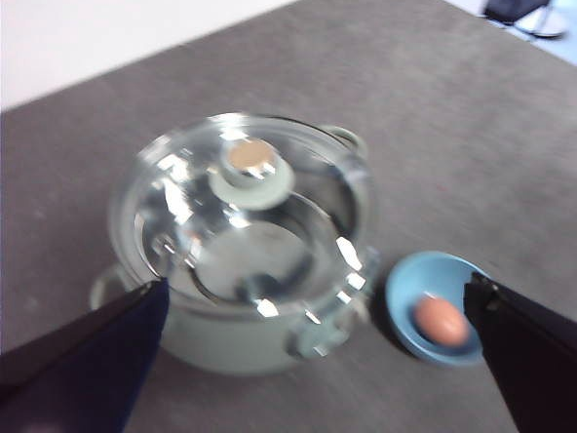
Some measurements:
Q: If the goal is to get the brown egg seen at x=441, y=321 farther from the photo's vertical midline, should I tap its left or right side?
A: left
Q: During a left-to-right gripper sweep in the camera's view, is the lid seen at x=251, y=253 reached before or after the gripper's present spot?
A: before
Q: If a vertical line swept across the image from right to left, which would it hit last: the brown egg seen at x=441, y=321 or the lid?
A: the lid
